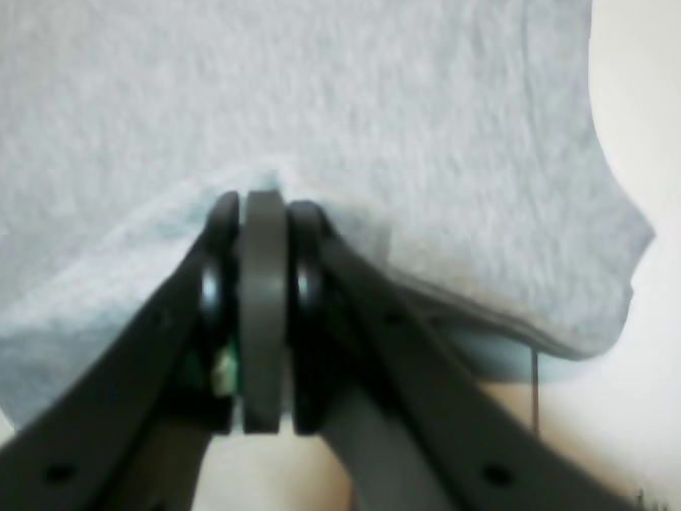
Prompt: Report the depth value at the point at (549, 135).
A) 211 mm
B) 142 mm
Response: A)

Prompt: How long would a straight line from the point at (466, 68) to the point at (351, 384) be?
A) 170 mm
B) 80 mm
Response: A)

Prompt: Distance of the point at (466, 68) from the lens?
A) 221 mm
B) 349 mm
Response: A)

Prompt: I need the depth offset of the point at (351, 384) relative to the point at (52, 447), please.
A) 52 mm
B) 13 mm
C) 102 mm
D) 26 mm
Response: D)

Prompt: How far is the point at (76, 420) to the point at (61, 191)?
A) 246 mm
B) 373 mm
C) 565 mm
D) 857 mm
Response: A)

